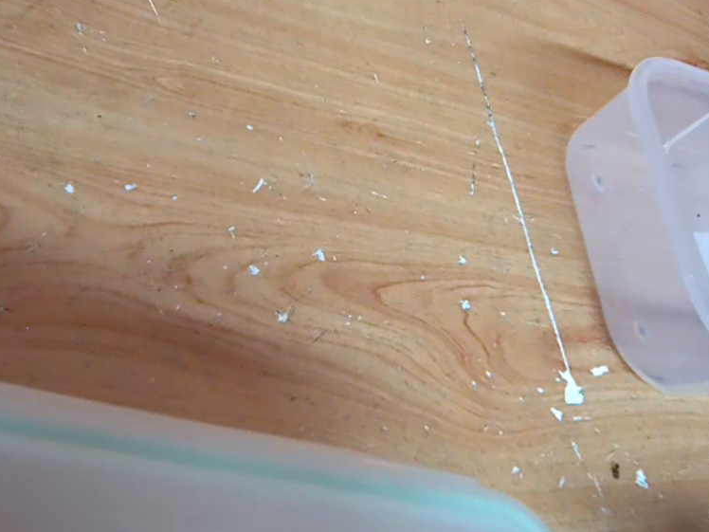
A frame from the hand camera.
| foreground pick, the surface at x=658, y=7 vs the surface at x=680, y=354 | the surface at x=680, y=354 |
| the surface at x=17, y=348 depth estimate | 175 millimeters |
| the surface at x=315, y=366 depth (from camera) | 216 millimeters |
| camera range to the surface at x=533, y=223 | 295 millimeters |
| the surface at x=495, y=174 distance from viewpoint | 294 millimeters |
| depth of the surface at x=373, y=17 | 294 millimeters |
